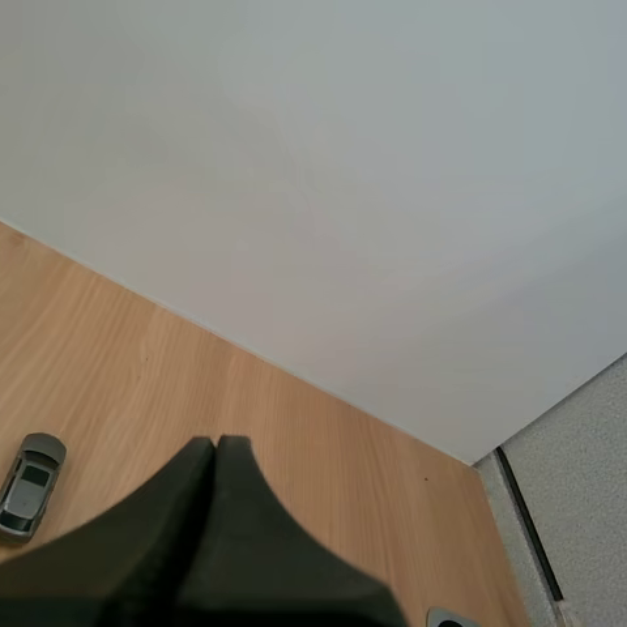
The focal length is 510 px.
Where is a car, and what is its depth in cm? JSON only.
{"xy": [18, 506], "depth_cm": 26.2}
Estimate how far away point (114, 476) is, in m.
0.328
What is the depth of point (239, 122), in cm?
37.7
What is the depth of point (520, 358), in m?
0.506
